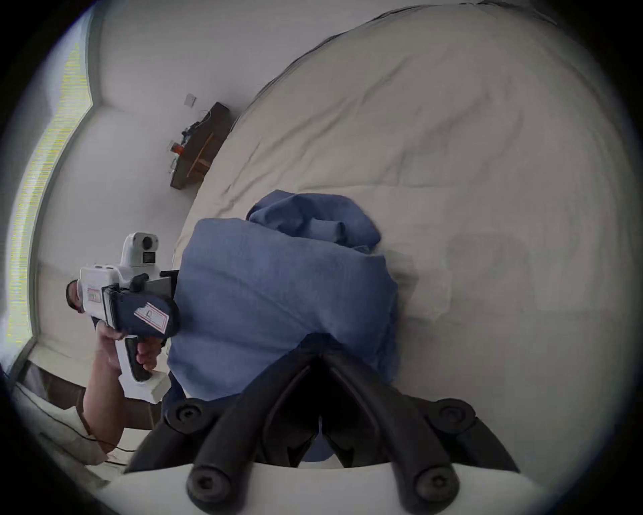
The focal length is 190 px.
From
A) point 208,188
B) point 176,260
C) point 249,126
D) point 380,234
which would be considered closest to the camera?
point 380,234

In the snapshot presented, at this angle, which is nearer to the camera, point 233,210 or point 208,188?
point 233,210

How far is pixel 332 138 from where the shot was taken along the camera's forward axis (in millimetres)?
187

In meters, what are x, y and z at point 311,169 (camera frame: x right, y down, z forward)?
(-0.010, -0.095, 0.190)

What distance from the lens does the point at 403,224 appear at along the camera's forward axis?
4.30 inches

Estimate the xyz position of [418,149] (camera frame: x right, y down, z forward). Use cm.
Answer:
(7.2, -8.1, 11.5)

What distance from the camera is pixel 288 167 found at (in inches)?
8.94

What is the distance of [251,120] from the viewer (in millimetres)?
589

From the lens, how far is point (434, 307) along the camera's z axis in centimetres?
8.7

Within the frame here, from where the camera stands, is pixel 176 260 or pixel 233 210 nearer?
pixel 233 210

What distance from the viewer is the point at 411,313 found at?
0.10m

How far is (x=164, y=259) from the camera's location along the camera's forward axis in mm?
1671

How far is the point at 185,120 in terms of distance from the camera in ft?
4.11

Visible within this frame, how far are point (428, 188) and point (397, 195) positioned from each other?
0.02 meters

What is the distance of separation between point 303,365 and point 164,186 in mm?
2426

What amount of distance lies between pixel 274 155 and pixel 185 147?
4.427 feet

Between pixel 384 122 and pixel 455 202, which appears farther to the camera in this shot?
pixel 384 122

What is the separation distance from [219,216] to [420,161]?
0.38 meters

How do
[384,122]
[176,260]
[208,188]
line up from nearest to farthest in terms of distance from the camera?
[384,122]
[208,188]
[176,260]

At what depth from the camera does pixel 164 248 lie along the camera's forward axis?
166.3cm

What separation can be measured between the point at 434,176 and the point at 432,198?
0.02 metres

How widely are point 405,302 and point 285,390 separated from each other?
7.8cm

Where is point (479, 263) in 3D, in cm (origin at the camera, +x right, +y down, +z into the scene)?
(8.0, 0.3, 7.5)
